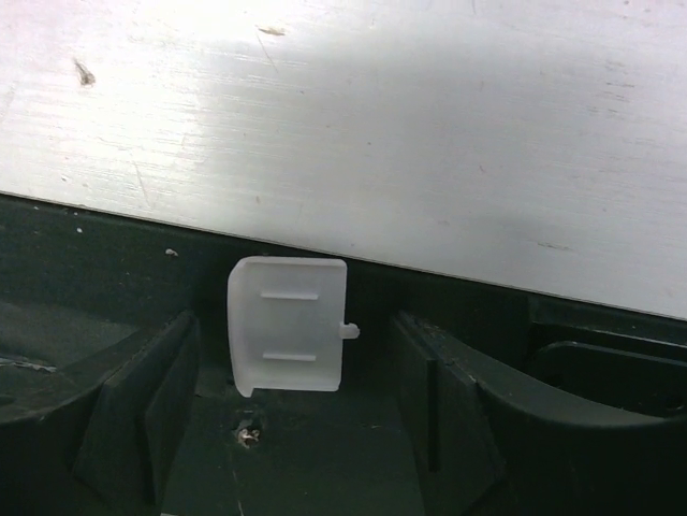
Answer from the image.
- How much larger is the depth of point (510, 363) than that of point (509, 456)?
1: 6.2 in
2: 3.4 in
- 2
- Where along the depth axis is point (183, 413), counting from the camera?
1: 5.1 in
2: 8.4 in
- 1
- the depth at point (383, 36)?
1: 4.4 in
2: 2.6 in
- 1
